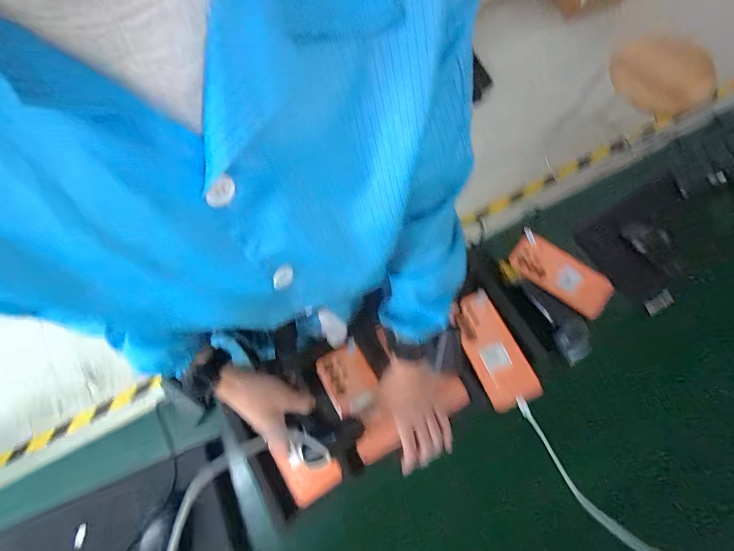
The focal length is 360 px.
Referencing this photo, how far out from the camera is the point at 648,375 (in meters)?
0.639

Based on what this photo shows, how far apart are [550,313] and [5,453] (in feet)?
6.530

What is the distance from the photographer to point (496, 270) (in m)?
0.634

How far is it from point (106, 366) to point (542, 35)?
2.263 meters

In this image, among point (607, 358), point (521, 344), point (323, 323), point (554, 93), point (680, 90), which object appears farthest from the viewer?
point (554, 93)

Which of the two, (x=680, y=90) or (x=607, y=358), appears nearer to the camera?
(x=607, y=358)

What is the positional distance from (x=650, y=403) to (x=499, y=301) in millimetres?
340

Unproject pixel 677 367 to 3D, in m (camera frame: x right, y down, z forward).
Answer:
(0.527, 0.156, 0.605)

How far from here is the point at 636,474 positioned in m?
0.642

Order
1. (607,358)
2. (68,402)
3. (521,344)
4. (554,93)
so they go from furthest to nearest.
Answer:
(554,93) → (68,402) → (607,358) → (521,344)

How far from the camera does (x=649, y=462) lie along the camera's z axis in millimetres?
629

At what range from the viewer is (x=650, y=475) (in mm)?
621

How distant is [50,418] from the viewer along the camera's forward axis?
4.402 feet

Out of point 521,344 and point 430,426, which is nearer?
point 430,426

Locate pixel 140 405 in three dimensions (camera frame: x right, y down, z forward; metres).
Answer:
(-0.838, 0.480, 1.317)

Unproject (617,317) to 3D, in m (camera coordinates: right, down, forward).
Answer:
(0.477, 0.080, 0.678)

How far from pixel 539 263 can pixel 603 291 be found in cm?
11.8

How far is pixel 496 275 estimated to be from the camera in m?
0.629

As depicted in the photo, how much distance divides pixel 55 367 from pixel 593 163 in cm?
229.4

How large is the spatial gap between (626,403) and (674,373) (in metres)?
0.104

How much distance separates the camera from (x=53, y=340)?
55.16 inches

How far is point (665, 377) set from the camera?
2.023 ft

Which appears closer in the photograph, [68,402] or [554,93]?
[68,402]
